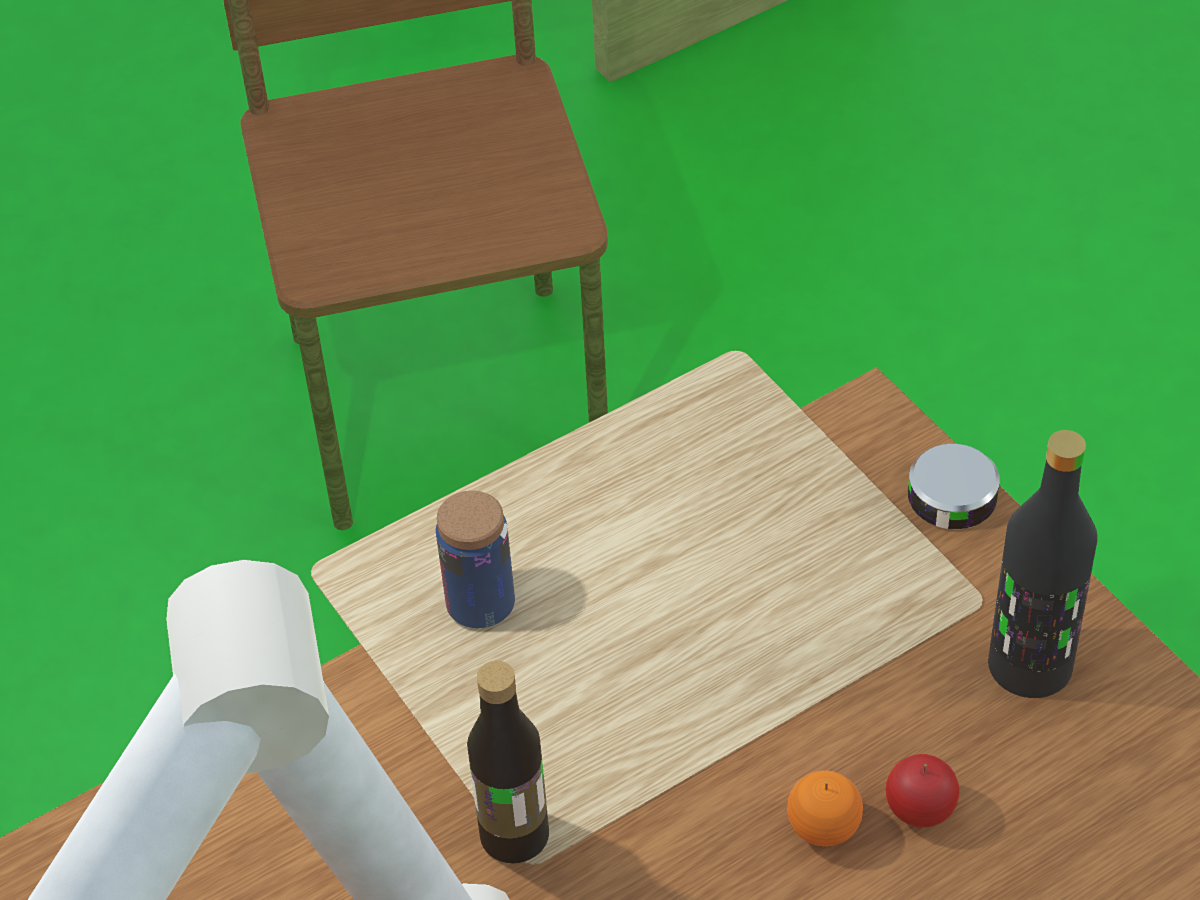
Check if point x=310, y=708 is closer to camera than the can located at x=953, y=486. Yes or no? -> yes
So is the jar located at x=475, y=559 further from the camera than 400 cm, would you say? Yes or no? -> no
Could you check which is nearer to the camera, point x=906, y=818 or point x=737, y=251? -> point x=906, y=818
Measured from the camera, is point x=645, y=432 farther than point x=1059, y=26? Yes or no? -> no
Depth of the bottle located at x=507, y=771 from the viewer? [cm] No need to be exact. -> approximately 193 cm
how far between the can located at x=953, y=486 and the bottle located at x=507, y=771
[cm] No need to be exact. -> approximately 57 cm
